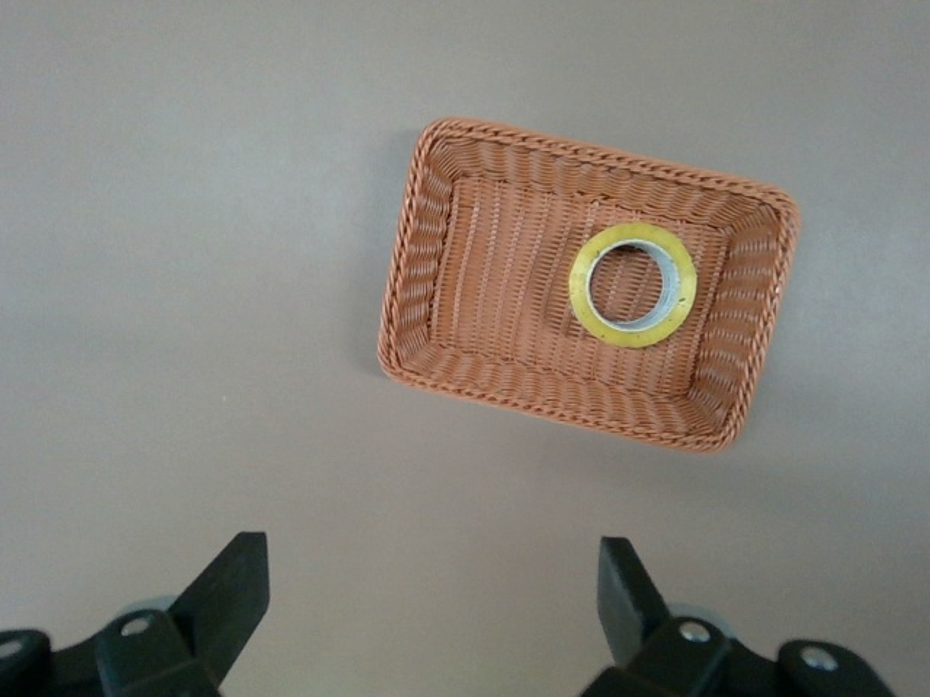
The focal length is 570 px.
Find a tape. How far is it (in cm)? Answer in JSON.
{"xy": [641, 333], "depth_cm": 52.3}
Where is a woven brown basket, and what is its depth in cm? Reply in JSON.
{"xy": [504, 202], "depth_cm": 55.5}
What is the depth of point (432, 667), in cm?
63.5
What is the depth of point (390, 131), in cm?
55.6
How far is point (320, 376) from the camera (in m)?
0.60
